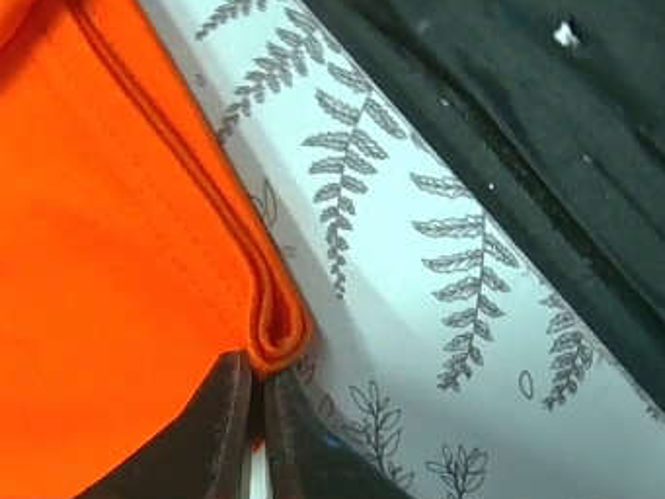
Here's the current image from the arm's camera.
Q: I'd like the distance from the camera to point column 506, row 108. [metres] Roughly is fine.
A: Approximately 0.16 metres.
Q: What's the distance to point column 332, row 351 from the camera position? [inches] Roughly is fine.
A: Approximately 6 inches.
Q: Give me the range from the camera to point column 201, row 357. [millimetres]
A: Approximately 165 millimetres.
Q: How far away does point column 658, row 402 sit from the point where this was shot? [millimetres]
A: Approximately 143 millimetres.
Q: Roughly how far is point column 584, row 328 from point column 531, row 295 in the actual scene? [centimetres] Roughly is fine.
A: Approximately 1 centimetre.
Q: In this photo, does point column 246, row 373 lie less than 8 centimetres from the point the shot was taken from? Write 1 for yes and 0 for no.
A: 0
